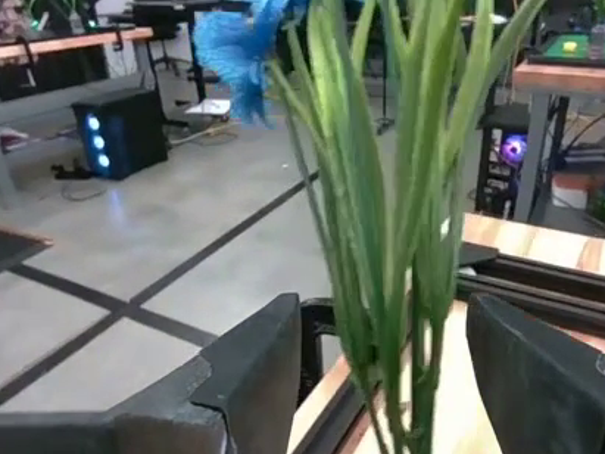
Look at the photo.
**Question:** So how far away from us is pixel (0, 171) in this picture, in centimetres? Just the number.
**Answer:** 277

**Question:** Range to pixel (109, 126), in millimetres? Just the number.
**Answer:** 2963

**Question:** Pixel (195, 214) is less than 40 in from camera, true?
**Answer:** no

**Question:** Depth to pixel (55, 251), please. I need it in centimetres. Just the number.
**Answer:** 235

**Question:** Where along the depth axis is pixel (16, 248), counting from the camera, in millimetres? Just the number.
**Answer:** 2395

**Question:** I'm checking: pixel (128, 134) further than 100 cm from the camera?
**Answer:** yes

